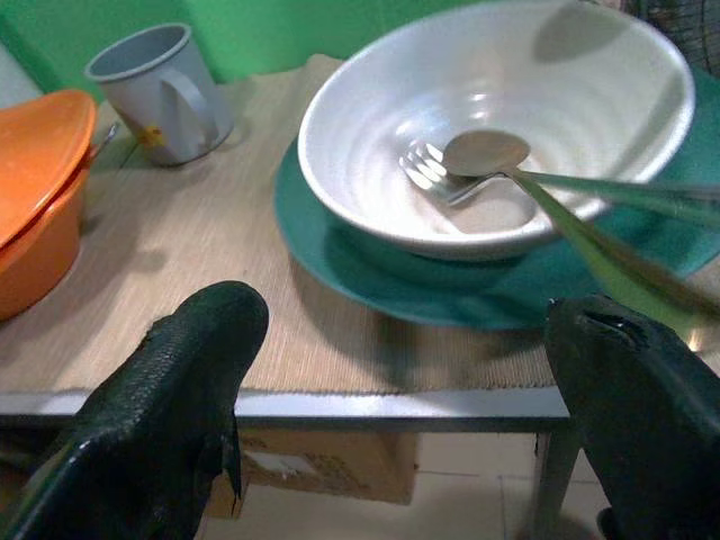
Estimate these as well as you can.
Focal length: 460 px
When you look at this picture and think about how far things are from the camera, which would you say is nearer, the spot at pixel (685, 387) or the fork seen at (426, 171)? Return JSON.

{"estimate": "spot at pixel (685, 387)"}

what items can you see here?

bowl, plate, fork, spoon, mug, orange container, woven mat, table, cardboard box

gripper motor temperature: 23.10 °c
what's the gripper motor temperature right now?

the gripper motor is at 23.10 °c.

Is the separation between the spot at pixel (635, 406) and the camera under 0.15 meters? Return JSON.

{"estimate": true}

Calculate the distance from the fork seen at (426, 171) to the spot at pixel (685, 177). In metres, please. Return JSON.

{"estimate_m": 0.123}

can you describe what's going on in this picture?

a table with a beige woven mat holds a white bowl on a teal plate, with a fork and spoon resting in the bowl. a grey mug and an orange container sit to the left, in front of a green background. two dark gripper fingers reach in from the bottom, and there's a cardboard box under the table.

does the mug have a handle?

yes, it does

